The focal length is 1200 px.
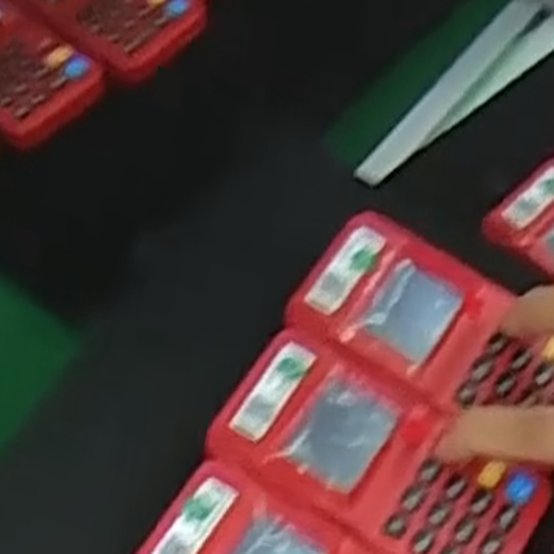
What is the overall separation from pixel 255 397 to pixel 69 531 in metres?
0.148

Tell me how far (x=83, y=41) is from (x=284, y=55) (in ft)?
0.621

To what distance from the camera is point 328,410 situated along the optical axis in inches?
17.54

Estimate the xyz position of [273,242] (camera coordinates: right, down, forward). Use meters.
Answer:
(-0.001, -0.016, 0.573)

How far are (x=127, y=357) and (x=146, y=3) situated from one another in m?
0.227

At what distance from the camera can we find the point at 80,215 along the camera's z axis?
605 millimetres

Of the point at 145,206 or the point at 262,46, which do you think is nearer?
the point at 145,206

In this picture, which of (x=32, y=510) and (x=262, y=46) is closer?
(x=32, y=510)

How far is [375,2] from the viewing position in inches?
31.61

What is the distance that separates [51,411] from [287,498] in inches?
5.84

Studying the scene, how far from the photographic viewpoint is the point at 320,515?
0.427 meters

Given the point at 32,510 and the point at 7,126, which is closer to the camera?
the point at 32,510

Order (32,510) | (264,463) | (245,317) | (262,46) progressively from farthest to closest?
1. (262,46)
2. (245,317)
3. (32,510)
4. (264,463)

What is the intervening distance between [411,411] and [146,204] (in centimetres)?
19.6

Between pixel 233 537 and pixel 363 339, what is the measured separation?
0.307 feet

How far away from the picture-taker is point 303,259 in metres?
0.573

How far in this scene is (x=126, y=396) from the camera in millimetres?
540

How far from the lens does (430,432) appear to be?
0.447m

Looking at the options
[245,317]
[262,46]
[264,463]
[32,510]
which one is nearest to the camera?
[264,463]

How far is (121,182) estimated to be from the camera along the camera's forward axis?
1.926ft

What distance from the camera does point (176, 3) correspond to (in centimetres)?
67.3

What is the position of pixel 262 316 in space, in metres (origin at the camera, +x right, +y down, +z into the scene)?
(-0.007, 0.020, 0.598)

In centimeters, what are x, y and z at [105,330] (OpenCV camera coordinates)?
(-7.4, 2.4, 53.2)
